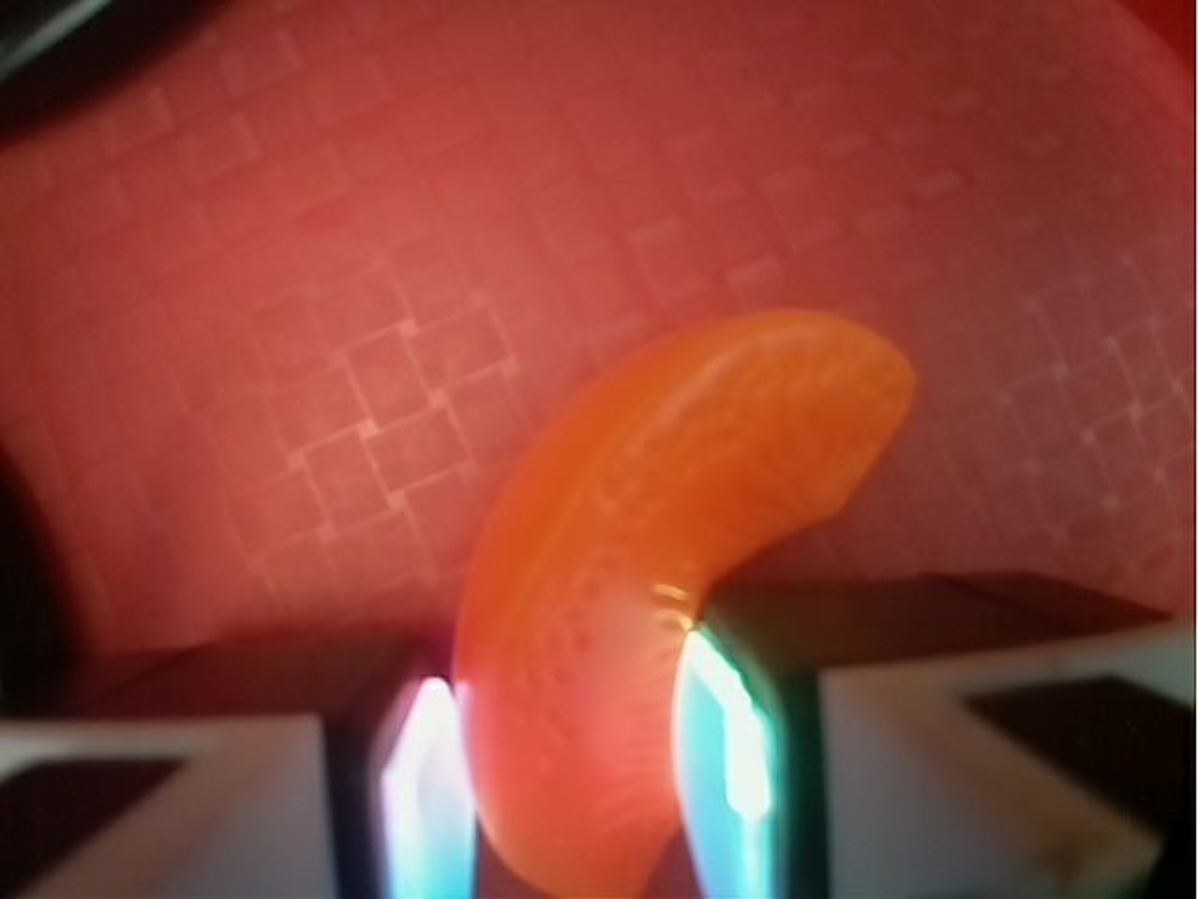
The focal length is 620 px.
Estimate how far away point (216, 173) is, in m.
0.07
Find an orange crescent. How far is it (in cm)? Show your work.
Location: (644, 598)
Edges: (490, 841), (781, 313)
Apparent span = √((781 − 490)² + (841 − 313)²) = 603 px
Actual span ≈ 6.2 cm
Distance from the camera = focal length × actual span ÷ apparent span = 620 × 6.2 ÷ 603 = 6.4 cm
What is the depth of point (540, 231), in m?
0.07
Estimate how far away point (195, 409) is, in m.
0.07
